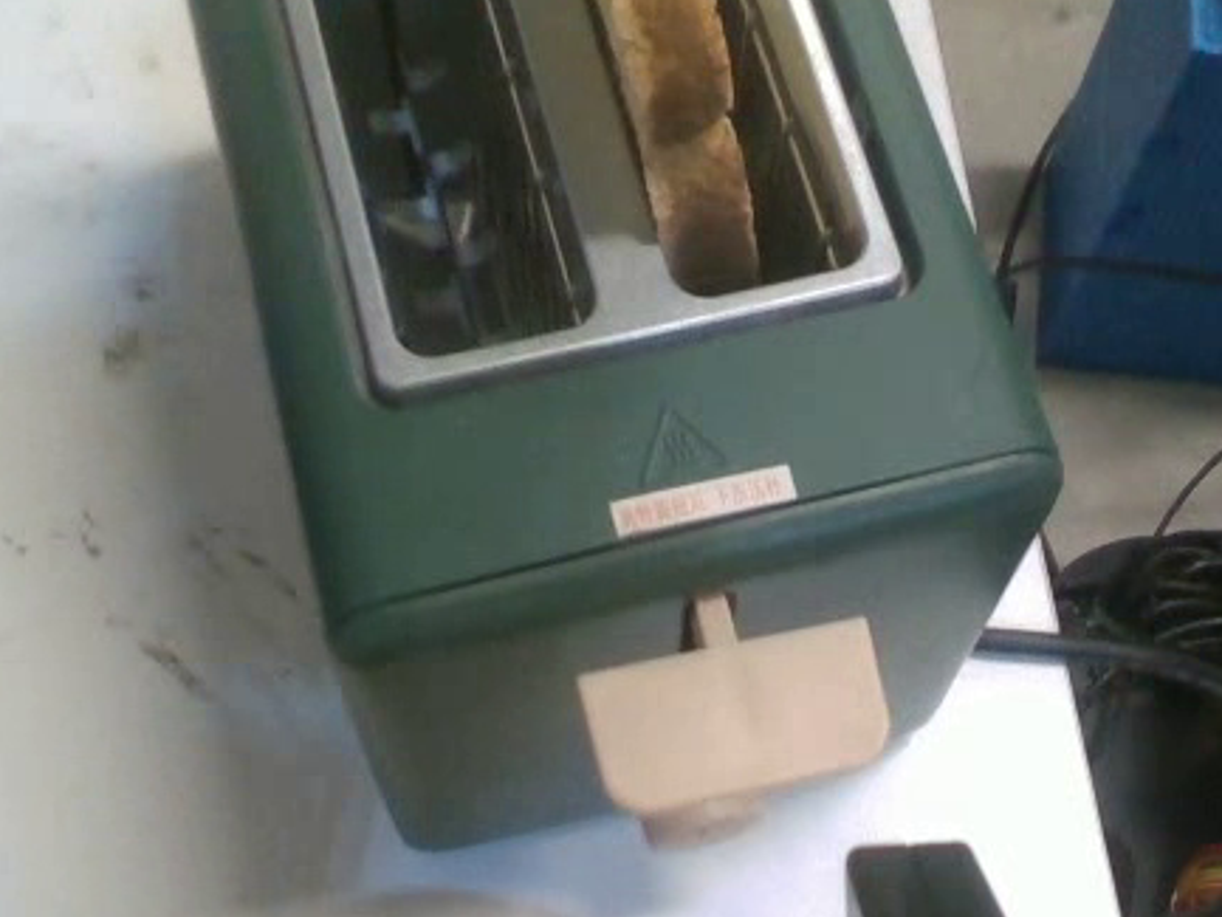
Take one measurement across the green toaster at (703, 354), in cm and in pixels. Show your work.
Actual size ~ 12.2 cm
Edges: (288, 444), (992, 293)
Size in pixels = sqrt((992 - 288)**2 + (444 - 293)**2) = 720 px
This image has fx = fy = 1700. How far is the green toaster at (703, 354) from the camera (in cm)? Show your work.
Depth = focal length * actual size / size in pixels = 1700 * 12.2 / 720 = 28.8 cm
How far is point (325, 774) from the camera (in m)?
0.427
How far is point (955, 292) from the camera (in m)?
0.292
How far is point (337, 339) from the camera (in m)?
0.288
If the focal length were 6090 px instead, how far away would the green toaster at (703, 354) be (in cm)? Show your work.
Depth = focal length * actual size / size in pixels = 6090 * 12.2 / 720 = 103.2 cm
